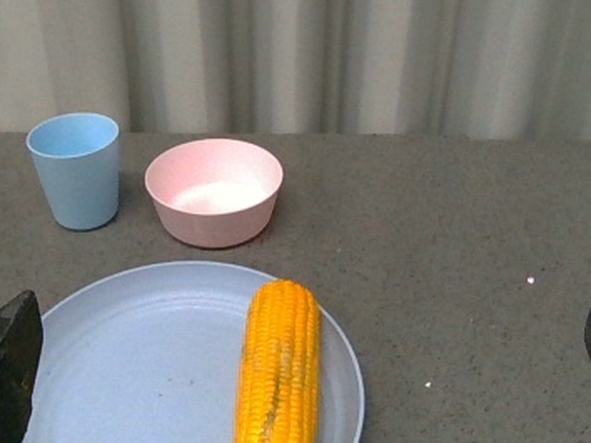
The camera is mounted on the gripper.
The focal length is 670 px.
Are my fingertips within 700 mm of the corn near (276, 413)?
yes
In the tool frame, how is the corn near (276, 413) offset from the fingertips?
8 mm to the right, 235 mm down and 170 mm forward
